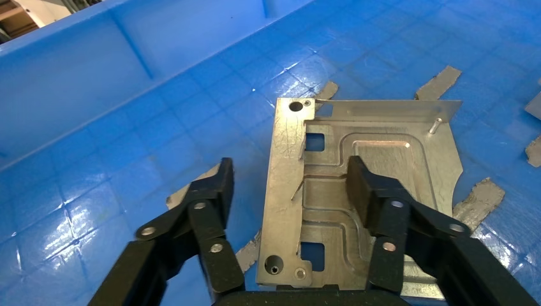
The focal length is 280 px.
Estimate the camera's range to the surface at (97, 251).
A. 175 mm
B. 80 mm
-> A
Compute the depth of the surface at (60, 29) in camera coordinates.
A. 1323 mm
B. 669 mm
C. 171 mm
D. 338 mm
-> C
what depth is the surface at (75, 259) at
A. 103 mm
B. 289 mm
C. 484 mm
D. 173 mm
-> D
